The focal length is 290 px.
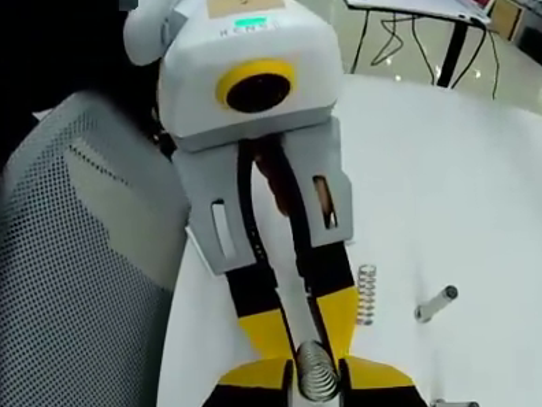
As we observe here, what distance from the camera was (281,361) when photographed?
0.102 metres

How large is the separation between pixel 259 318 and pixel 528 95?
3.618 metres

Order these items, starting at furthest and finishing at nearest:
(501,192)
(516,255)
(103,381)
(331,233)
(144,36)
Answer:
1. (501,192)
2. (516,255)
3. (103,381)
4. (331,233)
5. (144,36)

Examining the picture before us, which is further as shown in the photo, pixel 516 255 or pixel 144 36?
pixel 516 255

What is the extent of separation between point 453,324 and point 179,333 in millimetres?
243

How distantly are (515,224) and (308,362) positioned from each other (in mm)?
314

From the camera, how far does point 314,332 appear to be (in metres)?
0.217

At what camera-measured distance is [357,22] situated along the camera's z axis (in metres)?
2.398

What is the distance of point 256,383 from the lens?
3.28 inches

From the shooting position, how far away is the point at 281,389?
79 millimetres

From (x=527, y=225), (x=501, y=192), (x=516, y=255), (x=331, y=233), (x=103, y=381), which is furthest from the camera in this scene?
(x=501, y=192)

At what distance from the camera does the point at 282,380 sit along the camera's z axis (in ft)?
0.283

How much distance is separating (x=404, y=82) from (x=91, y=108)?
46.9 centimetres

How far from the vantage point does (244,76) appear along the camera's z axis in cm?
8.4

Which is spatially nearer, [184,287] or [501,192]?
[184,287]

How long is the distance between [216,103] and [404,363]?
0.743ft

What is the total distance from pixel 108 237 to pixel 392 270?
0.839ft

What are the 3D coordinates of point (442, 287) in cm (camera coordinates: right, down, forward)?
(15.7, 7.5, 22.6)

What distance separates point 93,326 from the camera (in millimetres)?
193

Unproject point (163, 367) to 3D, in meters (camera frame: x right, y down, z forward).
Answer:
(-0.096, 0.136, 0.208)

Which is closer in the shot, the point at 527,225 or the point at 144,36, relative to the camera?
the point at 144,36

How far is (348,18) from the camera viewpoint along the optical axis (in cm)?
247.6

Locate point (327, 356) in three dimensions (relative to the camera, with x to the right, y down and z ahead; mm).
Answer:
(25, 69, 117)
